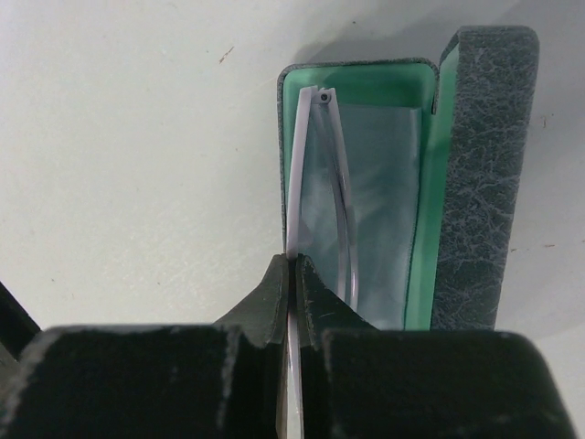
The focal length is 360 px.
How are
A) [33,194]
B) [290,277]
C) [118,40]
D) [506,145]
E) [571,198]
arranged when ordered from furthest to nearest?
[33,194] > [118,40] > [571,198] > [290,277] > [506,145]

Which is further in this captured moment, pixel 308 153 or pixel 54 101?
pixel 54 101

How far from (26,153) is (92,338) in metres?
0.248

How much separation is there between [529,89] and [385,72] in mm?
80

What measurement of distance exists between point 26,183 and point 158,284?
0.354 ft

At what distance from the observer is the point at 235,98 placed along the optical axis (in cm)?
18.5

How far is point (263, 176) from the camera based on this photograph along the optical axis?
0.194 m

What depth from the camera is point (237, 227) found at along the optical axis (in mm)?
207

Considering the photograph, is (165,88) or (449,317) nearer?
(449,317)

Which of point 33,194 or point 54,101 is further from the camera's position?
point 33,194

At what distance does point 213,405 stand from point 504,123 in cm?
8.4

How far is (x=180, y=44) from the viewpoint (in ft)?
0.601

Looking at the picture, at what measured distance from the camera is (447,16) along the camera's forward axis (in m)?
0.156

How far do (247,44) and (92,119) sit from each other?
102 millimetres

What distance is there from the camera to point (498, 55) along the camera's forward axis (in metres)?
0.080

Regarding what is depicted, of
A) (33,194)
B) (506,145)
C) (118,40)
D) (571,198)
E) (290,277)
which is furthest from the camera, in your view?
(33,194)

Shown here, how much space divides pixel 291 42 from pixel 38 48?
0.476ft

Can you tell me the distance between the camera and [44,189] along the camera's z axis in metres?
0.231

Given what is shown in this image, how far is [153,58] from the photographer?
0.618 ft

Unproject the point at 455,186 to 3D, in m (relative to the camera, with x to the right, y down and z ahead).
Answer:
(0.039, -0.008, 0.090)

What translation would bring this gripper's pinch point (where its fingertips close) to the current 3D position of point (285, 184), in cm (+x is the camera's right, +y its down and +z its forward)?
(-0.6, -3.4, 3.6)

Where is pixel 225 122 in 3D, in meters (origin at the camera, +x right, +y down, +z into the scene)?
(-0.039, -0.050, 0.190)

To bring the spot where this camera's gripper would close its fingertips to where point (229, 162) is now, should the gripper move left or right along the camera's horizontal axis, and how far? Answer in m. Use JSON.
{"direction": "left", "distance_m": 0.036}

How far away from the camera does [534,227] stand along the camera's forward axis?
17.3 centimetres

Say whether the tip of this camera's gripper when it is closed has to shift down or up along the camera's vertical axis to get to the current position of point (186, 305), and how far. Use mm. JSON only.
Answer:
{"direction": "down", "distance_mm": 40}

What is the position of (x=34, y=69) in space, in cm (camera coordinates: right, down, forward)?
(-15.2, -8.4, 20.6)

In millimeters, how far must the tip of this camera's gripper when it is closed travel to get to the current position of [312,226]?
43
